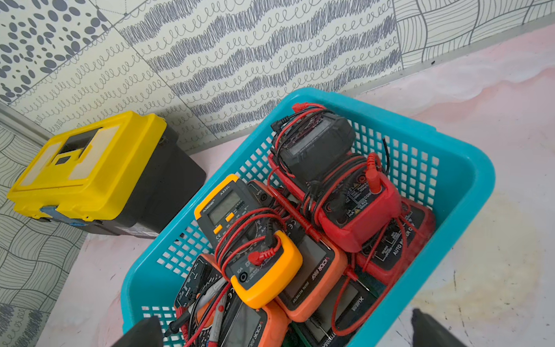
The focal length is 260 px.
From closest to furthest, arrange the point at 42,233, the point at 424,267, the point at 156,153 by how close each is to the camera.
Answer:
the point at 424,267 → the point at 156,153 → the point at 42,233

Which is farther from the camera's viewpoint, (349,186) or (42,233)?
(42,233)

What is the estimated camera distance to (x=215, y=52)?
1.533 ft

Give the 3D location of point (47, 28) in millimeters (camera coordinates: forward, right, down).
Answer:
(460, -392, -230)

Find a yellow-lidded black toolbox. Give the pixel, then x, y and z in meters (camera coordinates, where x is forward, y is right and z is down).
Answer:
[91,169], at (0.391, -0.273, -0.005)

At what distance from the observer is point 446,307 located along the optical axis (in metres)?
0.251

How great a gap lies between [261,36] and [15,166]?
0.638 meters

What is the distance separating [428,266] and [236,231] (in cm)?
16.5

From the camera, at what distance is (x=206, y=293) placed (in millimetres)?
281

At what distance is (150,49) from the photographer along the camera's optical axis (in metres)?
0.474

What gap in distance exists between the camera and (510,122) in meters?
0.314

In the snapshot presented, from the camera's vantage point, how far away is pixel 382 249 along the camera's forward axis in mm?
269

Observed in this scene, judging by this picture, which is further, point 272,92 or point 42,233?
point 42,233

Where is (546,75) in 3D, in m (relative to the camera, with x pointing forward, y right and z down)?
(0.322, 0.332, -0.112)

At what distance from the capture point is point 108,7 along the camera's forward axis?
0.425 meters

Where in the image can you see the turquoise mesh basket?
(470, 165)

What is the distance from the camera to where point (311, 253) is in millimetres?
268

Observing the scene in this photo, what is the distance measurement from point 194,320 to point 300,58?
0.402 meters

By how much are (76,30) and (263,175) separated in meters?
0.401
